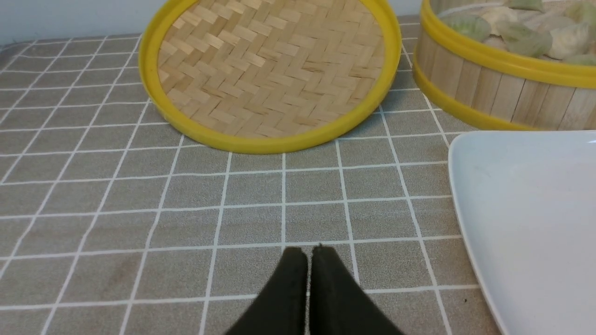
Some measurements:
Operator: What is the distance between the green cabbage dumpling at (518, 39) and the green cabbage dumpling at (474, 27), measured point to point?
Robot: About 0.045 metres.
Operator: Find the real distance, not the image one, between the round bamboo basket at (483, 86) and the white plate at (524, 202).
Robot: About 0.110 metres.
